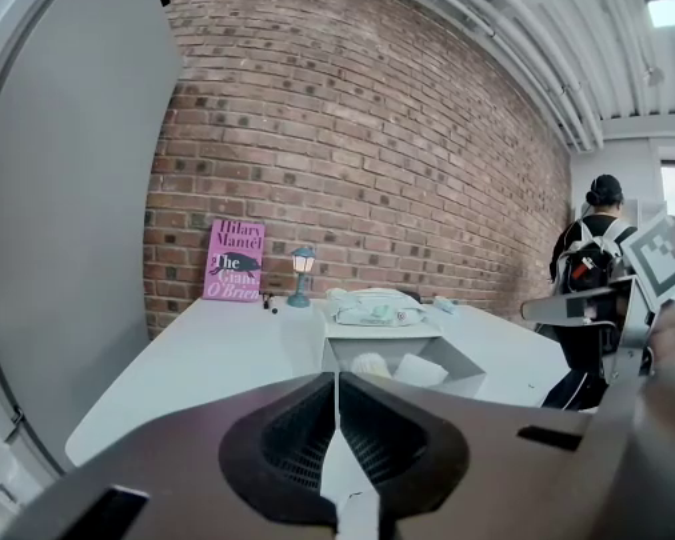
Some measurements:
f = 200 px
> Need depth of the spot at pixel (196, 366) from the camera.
About 26.1 centimetres.
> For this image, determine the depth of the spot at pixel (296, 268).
Maybe 59.8 centimetres.
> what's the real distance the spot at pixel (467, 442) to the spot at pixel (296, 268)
About 58.1 centimetres apart.
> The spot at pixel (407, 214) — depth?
It's roughly 79.2 centimetres from the lens.
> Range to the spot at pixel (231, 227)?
The depth is 56.8 centimetres.
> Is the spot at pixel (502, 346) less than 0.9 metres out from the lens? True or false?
true
